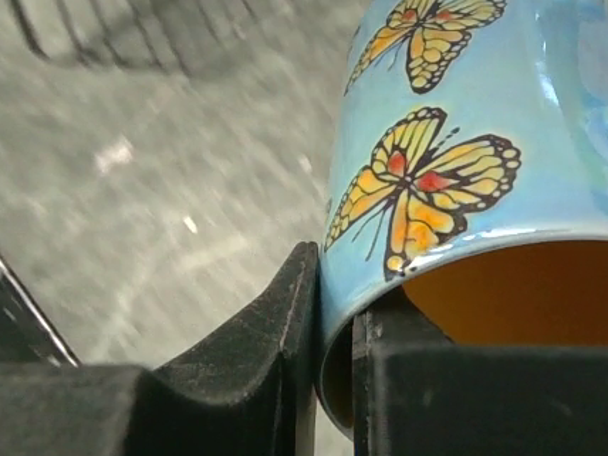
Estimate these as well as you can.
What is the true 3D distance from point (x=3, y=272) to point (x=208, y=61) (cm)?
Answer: 23.2
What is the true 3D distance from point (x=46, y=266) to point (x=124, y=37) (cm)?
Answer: 18.3
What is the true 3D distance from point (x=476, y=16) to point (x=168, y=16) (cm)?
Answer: 37.3
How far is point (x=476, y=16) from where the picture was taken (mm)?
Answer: 130
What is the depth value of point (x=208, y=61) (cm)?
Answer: 44.6
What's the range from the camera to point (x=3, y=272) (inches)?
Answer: 20.0
